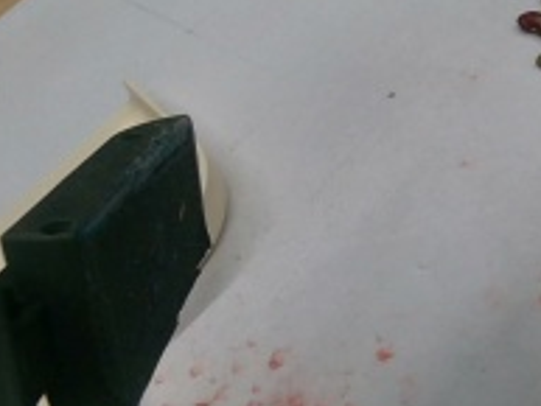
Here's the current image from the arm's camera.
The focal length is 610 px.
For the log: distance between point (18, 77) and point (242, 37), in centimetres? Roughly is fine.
13 centimeters
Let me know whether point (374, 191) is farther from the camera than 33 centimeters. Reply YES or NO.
NO
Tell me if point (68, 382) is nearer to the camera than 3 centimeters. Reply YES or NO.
NO
